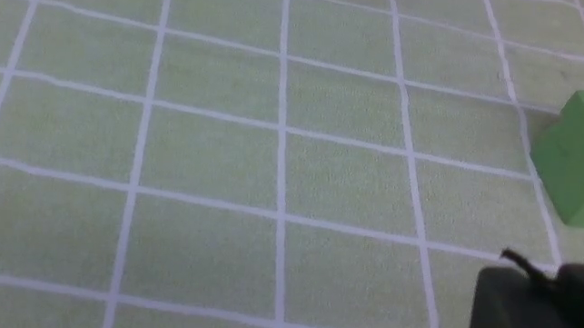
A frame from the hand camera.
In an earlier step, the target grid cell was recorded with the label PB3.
1. Is the spot at pixel 379,293 or is the spot at pixel 249,0 the farther one from the camera? Format: JSON
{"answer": "spot at pixel 249,0"}
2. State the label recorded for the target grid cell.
The target grid cell was recorded with the label PB3.
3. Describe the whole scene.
A dull greenish-grey surface marked with a grid of pale lines fills most of the view. A green object is cut off by the right edge, and a dark object, possibly part of the gripper, shows in the lower right corner.
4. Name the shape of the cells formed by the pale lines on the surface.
The cells look four-sided, like squares seen at an angle.
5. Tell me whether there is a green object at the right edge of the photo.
Yes, a green object is partly visible at the right edge.
6. Would you say the spot at 0,147 or the spot at pixel 335,93 is farther from the camera? Format: JSON
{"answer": "spot at pixel 335,93"}
7. If I drew a straight line from the spot at pixel 379,293 to the spot at 0,147, how long would it be? Report lengths in meters. Format: JSON
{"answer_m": 0.119}
